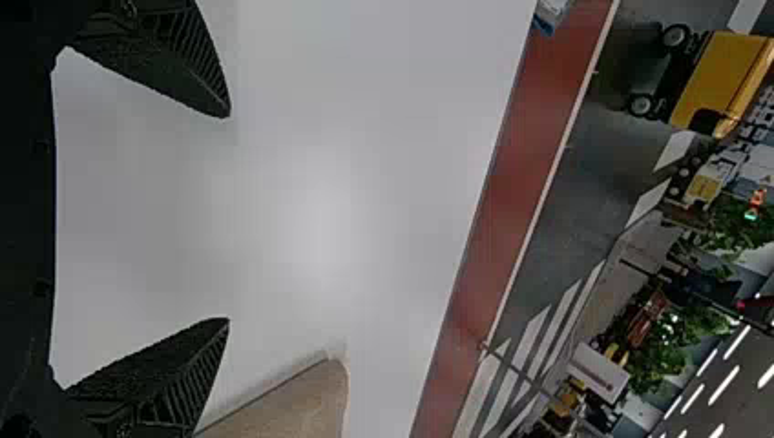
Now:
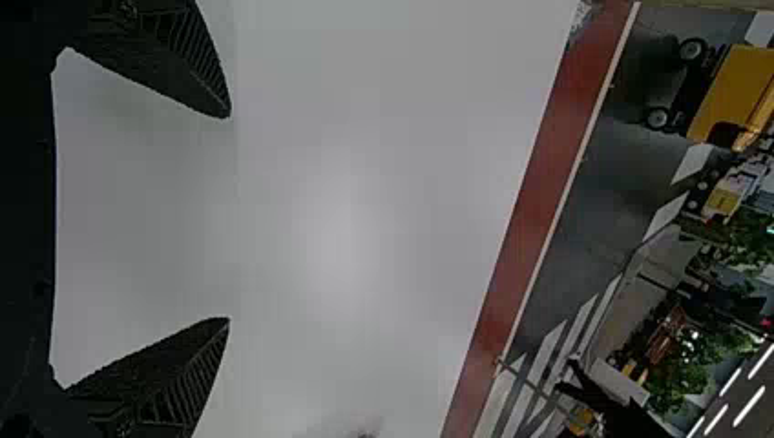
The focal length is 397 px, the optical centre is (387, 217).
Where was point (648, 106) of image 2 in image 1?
[633, 93]
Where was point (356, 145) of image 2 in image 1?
[298, 116]
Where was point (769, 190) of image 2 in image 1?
[748, 177]
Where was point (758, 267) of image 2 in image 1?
[735, 252]
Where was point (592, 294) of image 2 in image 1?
[576, 280]
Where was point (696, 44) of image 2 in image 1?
[680, 30]
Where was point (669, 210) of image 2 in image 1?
[651, 197]
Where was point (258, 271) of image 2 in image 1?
[191, 251]
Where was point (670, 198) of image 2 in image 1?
[653, 184]
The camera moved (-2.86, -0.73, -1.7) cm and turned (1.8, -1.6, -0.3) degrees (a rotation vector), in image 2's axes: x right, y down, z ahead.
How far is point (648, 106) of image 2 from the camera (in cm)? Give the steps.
Same point in image 1: (633, 93)
Lens distortion: small
Without the rotation = (633, 93) rotated by (-1.8, 1.6, 0.3) degrees = (647, 106)
Parallax in x = 647 - 648 = -1 px, too small to triangulate
Depth ≈ 325.8 cm
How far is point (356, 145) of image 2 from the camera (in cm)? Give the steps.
Same point in image 1: (298, 116)
Lens distortion: small
Without the rotation = (298, 116) rotated by (-1.8, 1.6, 0.3) degrees = (311, 129)
Parallax in x = 311 - 356 = -45 px
Pixels from centre = 311 - 387 = -76 px
Depth = (focal length * move right - pixels from centre * move ahead) / parallax = (397 * (-2.86) - (-76) * (-1.7)) / (-45) = (-1135.42 - 129.2) / (-45) = -1264.62 / (-45) = 28.1 cm
